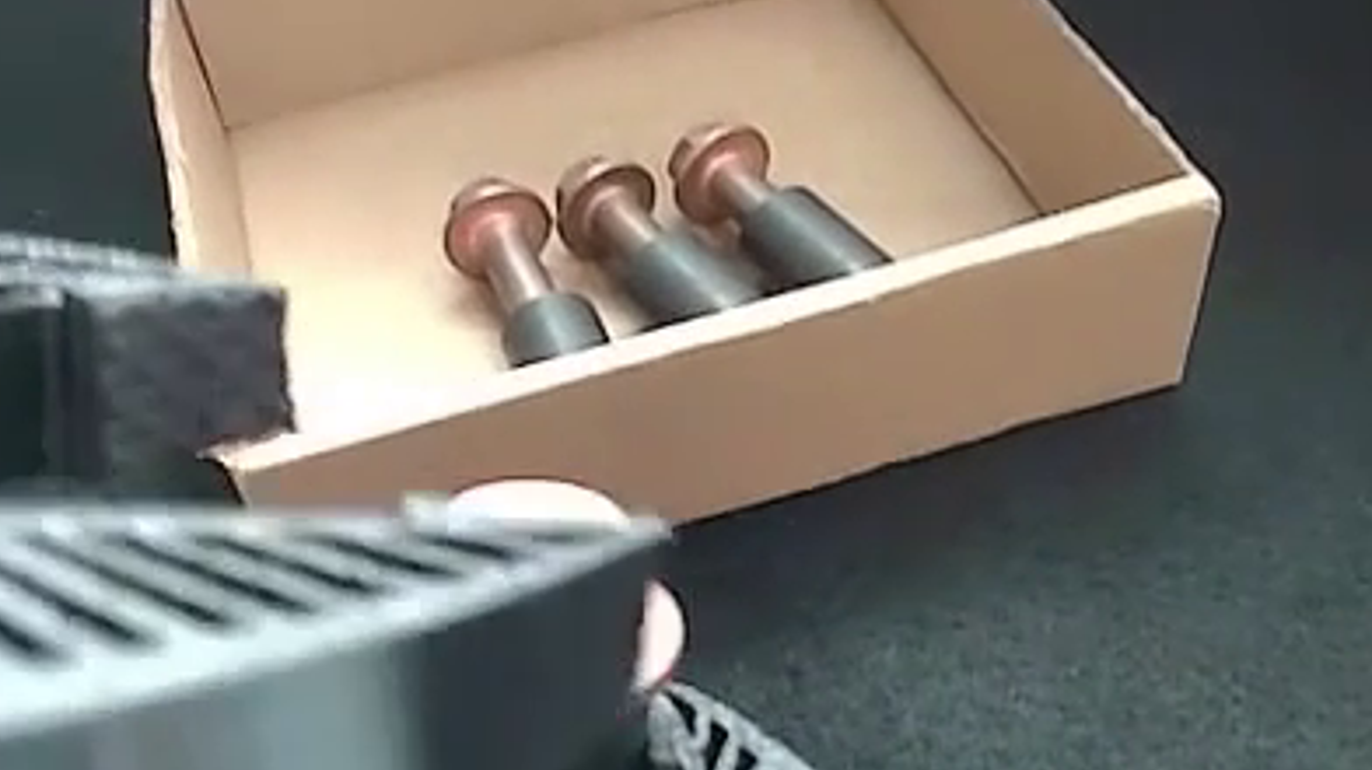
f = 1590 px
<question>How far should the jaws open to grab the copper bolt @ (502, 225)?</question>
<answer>Approx. 2.0 centimetres.</answer>
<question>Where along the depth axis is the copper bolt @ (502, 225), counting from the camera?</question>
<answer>Approx. 31.7 centimetres.</answer>
